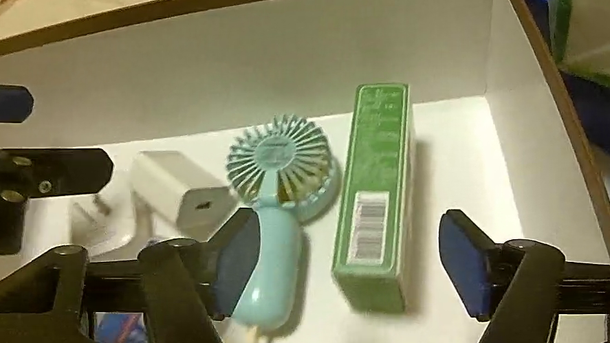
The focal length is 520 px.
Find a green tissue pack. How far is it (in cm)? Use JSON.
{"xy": [371, 237], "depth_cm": 22.9}
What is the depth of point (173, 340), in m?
0.064
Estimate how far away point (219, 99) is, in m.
0.332
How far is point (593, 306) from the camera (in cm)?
8.3
